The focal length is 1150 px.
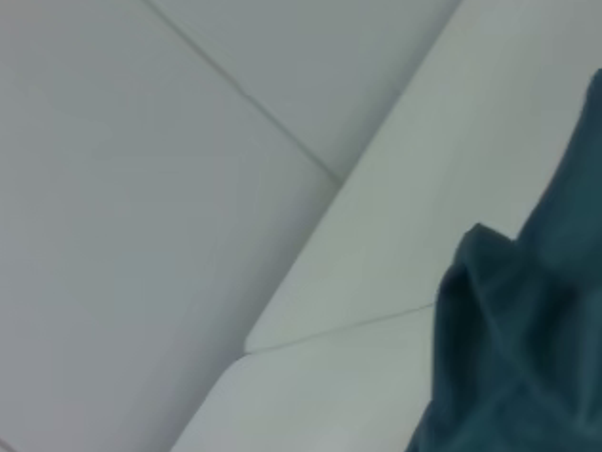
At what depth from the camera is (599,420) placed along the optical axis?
0.51 m

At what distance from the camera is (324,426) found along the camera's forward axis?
73.4 centimetres

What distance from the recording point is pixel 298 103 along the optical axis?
108.6cm

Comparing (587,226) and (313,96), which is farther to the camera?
(313,96)

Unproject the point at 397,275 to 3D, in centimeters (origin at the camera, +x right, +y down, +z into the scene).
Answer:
(6.7, 3.5, 81.2)

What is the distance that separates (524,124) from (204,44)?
0.35 meters

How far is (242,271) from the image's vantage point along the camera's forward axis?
1.02 metres

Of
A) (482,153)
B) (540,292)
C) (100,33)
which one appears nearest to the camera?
(540,292)

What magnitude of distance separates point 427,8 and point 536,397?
66.4 cm

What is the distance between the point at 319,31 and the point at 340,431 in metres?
0.50

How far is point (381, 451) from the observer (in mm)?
652

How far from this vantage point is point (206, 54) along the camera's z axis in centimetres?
104.6

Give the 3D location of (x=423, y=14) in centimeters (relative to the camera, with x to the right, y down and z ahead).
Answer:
(12.3, -21.2, 115.4)

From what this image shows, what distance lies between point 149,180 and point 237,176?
8.6 cm

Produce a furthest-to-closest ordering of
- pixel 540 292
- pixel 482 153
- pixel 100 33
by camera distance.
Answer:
pixel 100 33 → pixel 482 153 → pixel 540 292

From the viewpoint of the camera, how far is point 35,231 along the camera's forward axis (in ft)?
3.08

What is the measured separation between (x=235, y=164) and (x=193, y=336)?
16.3 centimetres

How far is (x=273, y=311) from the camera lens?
0.97 meters

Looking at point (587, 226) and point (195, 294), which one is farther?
point (195, 294)

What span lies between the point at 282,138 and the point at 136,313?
0.22 metres

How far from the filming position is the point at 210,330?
3.275 feet

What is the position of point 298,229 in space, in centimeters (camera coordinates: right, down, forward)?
(-0.3, 0.4, 106.0)
